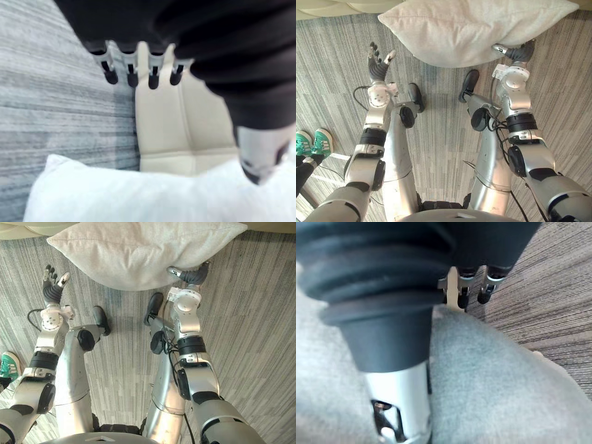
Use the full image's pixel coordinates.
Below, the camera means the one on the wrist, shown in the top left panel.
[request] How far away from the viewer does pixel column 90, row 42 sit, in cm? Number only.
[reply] 6.2
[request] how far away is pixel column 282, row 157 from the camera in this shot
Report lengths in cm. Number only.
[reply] 8.5
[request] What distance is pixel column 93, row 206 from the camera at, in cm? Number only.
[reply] 13.4
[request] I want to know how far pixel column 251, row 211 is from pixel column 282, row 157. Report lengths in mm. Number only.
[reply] 61
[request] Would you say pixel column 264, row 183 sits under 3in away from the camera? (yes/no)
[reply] no
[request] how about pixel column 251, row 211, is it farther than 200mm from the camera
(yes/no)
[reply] no
